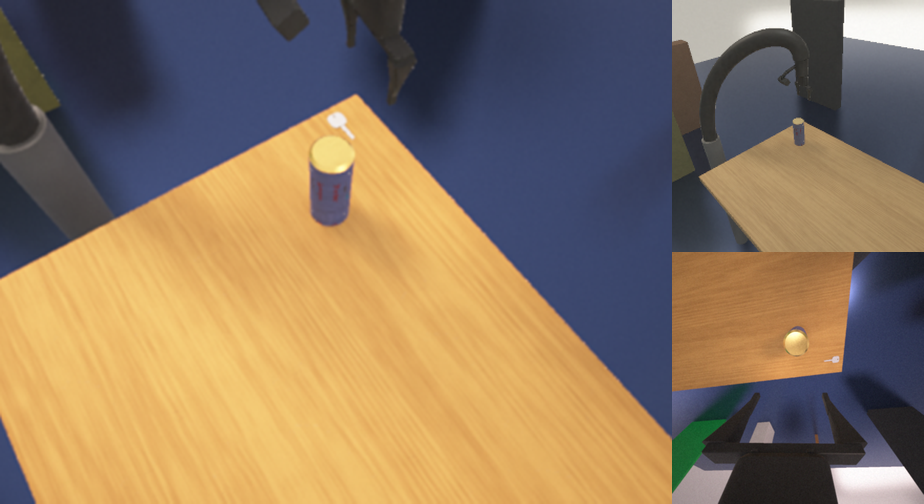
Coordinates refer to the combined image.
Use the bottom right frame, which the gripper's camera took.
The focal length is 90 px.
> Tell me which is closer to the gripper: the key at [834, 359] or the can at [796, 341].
The can is the closer one.
